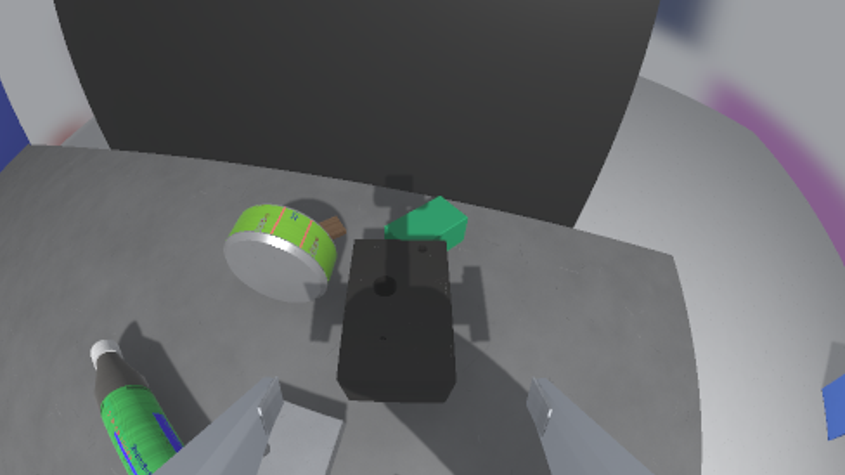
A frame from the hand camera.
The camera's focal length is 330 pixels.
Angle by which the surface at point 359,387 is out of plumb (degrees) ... 1
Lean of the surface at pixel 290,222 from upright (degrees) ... 64
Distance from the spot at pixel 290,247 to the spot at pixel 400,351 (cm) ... 9.5
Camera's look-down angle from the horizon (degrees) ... 48
